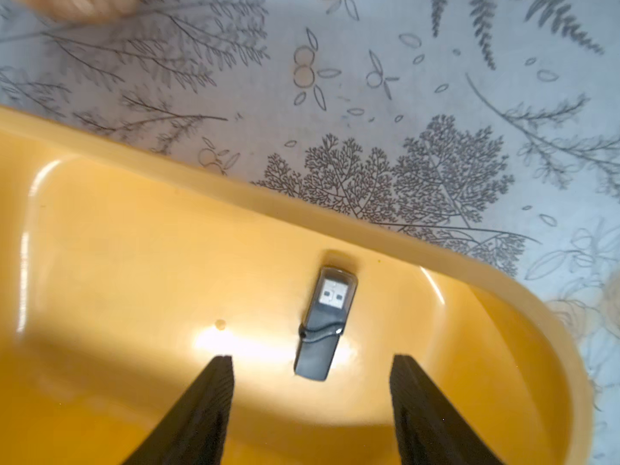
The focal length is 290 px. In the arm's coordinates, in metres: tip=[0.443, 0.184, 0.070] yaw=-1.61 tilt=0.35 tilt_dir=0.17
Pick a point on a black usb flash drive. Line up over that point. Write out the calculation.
Black usb flash drive: pixel (320, 331)
Where the gripper would land: (320, 309)
Gap right in the picture ≈ 0.000 m
Gap up in the picture ≈ -0.010 m
Picture right, in the arm's axes = (cos(yaw), sin(yaw)) = (cos(-1.61), sin(-1.61)) = (-0.039, -0.999)
Picture up, in the arm's axes = (-sin(yaw), cos(yaw)) = (0.999, -0.039)
Move = gap right × picture right + gap up × picture up = 0.000 × (-0.039, -0.999) + (-0.010) × (0.999, -0.039) = (-0.010, 0.000) m
New position = tip + move = (0.443, 0.184) + (-0.010, 0.000) = (0.433, 0.184) m
Distance to move = √((-0.010)² + 0.000²) = 0.010 m
Lined up before the move (within 0.02 m)? 0.010 < 0.02, so yes
